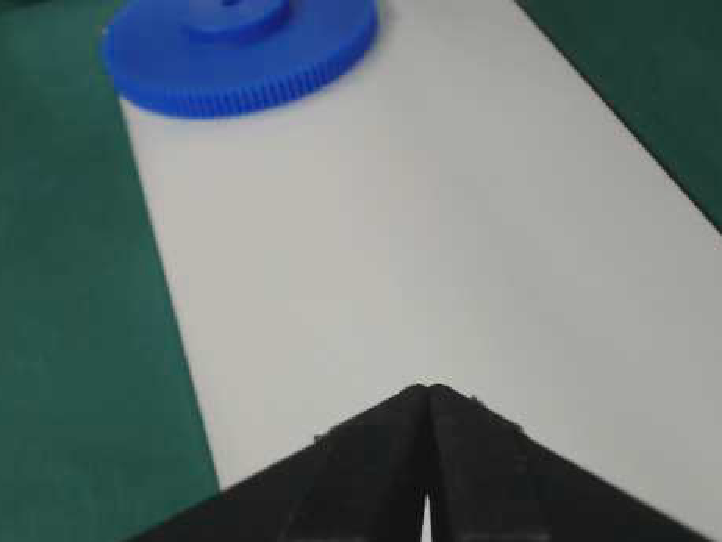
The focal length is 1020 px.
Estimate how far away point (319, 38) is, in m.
0.502
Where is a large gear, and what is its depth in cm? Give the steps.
Location: (238, 53)
Edges: (103, 59), (360, 59)
Size in pixels = 360 - 103 = 257 px
True size ≈ 13.5 cm
Depth = focal length · true size / size in pixels = 1020 · 13.5 / 257 = 53.6 cm
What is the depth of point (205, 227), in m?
0.454
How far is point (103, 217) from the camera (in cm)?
47.8
